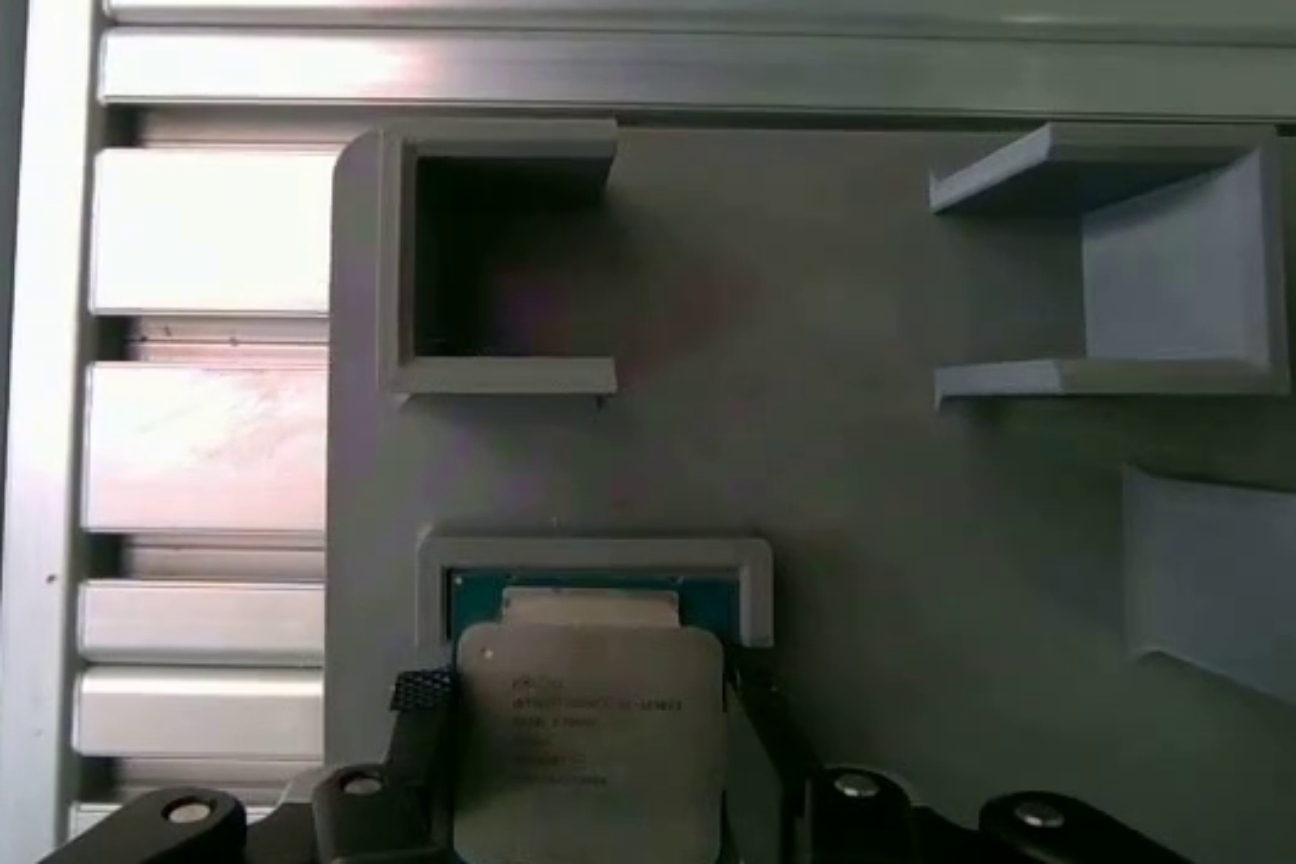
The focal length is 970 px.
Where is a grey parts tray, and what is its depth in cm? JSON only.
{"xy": [1162, 296], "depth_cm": 15.2}
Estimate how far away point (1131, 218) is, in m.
0.159
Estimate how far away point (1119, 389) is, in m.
0.133
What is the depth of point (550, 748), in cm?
15.0
